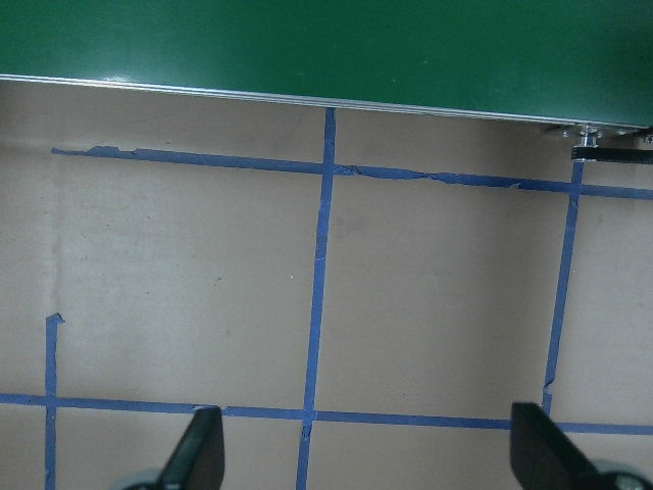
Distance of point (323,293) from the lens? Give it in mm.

455

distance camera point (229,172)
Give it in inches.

17

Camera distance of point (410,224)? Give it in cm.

45

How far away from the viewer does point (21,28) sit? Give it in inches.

14

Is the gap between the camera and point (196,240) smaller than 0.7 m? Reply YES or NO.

YES

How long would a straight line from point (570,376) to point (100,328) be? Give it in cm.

47

